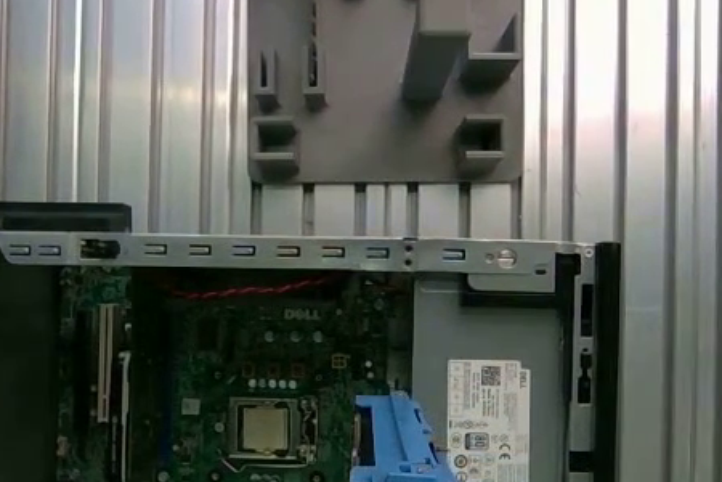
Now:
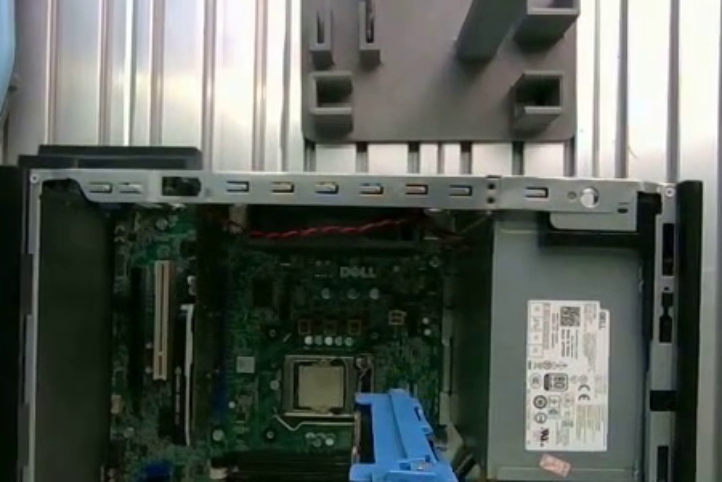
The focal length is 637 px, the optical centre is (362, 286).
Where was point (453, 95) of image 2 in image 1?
[399, 136]
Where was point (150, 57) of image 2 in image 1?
[97, 98]
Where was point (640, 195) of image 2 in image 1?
[559, 256]
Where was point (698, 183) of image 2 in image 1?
[616, 245]
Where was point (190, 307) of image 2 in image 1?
[127, 355]
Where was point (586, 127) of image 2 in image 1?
[533, 167]
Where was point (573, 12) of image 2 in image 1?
[515, 56]
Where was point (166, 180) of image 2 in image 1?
[84, 242]
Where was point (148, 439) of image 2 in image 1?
[94, 481]
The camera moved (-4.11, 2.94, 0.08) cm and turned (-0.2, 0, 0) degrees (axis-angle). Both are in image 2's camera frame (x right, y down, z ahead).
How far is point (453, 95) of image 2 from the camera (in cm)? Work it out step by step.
Same point in image 1: (399, 136)
Lens distortion: small
Without the rotation = (399, 136) rotated by (0.2, 0, 0) degrees = (399, 134)
Disparity in x = 399 - 453 = -54 px
Pixels from centre = 399 - 362 = 37 px
Depth = (focal length × move right - pixels from centre × move ahead) / disparity = (637 × (-4.11) - 37 × 0.08) / (-54) = (-2618.07 - 2.96) / (-54) = -2621.03 / (-54) = 48.5 cm
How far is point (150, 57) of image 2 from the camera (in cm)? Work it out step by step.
Same point in image 1: (97, 98)
Lens distortion: small
Without the rotation = (97, 98) rotated by (0.2, 0, 0) degrees = (97, 96)
Disparity in x = 97 - 150 = -53 px
Pixels from centre = 97 - 362 = -265 px
Depth = (focal length × move right - pixels from centre × move ahead) / disparity = (637 × (-4.11) - (-265) × 0.08) / (-53) = (-2618.07 - (-21.2)) / (-53) = -2596.87 / (-53) = 49.0 cm
